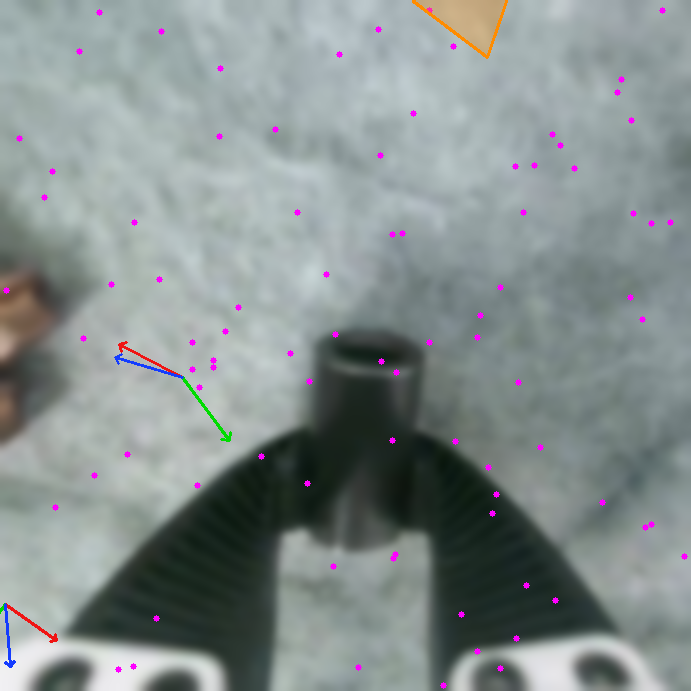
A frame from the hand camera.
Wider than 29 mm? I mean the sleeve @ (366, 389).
no
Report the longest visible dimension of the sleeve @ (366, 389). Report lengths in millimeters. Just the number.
37
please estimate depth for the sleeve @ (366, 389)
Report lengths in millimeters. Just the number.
99
